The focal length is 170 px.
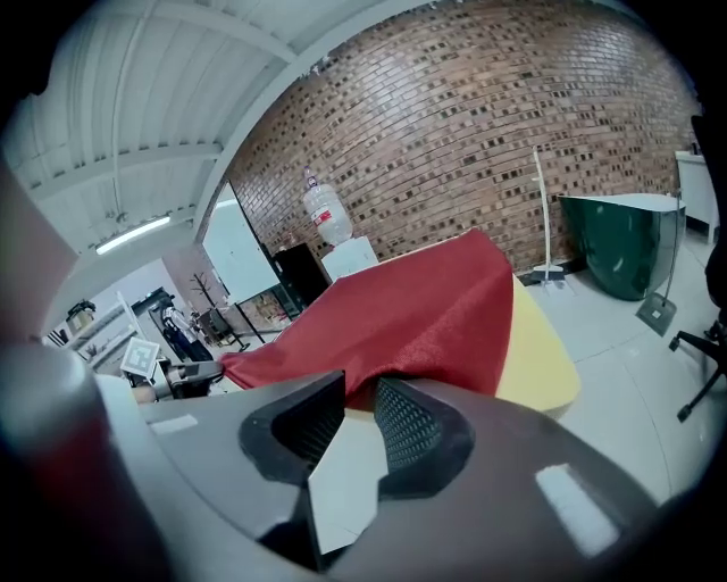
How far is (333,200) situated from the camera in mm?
1129

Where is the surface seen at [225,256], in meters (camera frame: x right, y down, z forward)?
(-1.331, -0.302, 1.415)

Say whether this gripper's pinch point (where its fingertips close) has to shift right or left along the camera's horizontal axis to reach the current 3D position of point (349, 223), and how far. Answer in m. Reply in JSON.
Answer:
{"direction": "left", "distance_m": 0.081}

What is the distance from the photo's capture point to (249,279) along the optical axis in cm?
138.5

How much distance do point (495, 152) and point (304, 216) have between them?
164.4cm

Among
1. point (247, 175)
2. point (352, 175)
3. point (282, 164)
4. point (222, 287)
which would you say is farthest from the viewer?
point (222, 287)

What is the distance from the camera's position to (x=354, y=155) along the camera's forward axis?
1.136 meters

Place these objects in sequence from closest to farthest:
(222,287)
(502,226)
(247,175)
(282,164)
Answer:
(502,226), (282,164), (247,175), (222,287)

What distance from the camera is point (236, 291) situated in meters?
1.652

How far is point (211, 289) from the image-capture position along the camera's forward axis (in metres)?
2.962

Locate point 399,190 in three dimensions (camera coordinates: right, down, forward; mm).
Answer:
(282, -719, 1163)

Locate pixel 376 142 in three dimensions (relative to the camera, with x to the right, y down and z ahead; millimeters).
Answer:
(112, -1060, 1039)

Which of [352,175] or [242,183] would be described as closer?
[352,175]

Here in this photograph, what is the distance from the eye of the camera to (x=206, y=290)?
2.675 metres

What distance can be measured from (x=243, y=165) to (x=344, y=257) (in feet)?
5.767

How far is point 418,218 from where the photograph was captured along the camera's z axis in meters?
1.213

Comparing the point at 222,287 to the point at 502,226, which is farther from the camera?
the point at 222,287

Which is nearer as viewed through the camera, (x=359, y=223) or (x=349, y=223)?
(x=349, y=223)

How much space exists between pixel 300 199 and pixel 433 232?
1.229 m

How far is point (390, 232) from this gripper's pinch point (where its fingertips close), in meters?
1.358

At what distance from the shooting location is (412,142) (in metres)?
0.959

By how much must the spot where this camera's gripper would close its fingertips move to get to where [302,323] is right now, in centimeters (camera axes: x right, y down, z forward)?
(-16.4, 5.3, 37.5)

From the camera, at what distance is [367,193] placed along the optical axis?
4.123 feet

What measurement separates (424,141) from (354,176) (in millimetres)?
577

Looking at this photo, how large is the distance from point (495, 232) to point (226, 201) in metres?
2.034

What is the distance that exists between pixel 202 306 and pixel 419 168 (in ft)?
15.935

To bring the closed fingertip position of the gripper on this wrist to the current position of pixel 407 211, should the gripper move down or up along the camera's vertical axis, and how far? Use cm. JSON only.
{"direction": "up", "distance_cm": 62.4}
